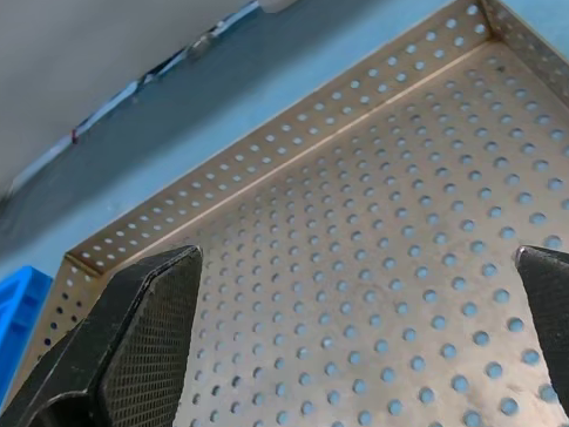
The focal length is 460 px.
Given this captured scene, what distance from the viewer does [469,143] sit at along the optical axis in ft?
0.84

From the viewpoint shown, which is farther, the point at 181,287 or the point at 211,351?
the point at 211,351

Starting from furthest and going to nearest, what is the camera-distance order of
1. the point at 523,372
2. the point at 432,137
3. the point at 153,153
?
the point at 153,153 > the point at 432,137 > the point at 523,372

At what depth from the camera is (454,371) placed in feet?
0.61

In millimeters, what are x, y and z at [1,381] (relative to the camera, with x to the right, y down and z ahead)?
(-200, 119, 334)

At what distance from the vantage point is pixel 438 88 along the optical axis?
0.990ft

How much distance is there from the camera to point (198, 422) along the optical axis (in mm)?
254

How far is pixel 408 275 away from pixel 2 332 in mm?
304

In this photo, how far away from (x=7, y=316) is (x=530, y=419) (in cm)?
36.4

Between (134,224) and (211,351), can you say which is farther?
(134,224)

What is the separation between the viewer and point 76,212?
0.57 metres

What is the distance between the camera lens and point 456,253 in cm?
21.8

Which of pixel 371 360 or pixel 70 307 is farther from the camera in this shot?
pixel 70 307

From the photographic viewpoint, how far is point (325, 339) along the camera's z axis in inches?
9.23

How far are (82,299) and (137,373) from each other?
14.41 inches

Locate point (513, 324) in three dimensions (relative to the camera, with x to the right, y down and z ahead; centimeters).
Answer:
(9.3, 4.5, 18.3)

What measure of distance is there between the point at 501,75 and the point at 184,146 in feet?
1.06

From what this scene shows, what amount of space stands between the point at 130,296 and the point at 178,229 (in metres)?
0.33

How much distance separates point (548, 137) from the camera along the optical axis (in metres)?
0.23

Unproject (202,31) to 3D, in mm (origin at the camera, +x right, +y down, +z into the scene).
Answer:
(-109, -244, 629)

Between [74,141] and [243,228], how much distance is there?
549 millimetres

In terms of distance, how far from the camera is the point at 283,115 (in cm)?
33.9

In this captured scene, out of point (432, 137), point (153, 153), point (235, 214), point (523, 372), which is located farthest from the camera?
point (153, 153)
